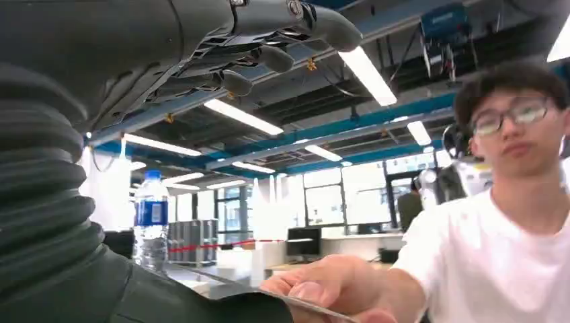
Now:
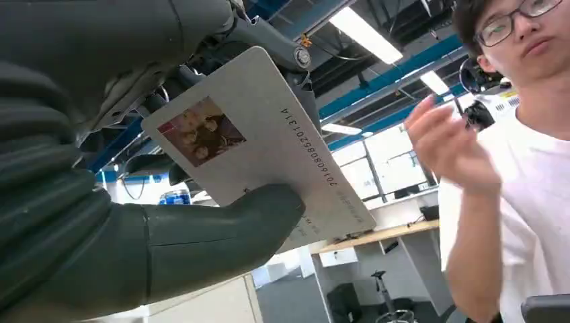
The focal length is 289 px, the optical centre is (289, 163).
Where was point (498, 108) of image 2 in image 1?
[469, 176]
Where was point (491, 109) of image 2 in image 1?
[463, 176]
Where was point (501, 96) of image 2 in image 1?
[474, 167]
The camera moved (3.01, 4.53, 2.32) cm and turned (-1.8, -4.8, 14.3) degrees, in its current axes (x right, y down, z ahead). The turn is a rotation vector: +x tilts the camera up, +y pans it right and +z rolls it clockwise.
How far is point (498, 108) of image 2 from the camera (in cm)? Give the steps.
Same point in image 1: (469, 176)
Lens distortion: small
With the camera's turn undone = (469, 176) rotated by (1.8, 4.8, -14.3) degrees = (501, 117)
Shift in y = 117 - 108 = 9 px, too small to triangulate
Depth by eye ~ 134.3 cm
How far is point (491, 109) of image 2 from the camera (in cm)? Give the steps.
Same point in image 1: (463, 176)
Lens distortion: small
With the camera's turn undone = (463, 176) rotated by (1.8, 4.8, -14.3) degrees = (494, 118)
Shift in y = 118 - 109 = 9 px, too small to triangulate
Depth by eye ~ 135.1 cm
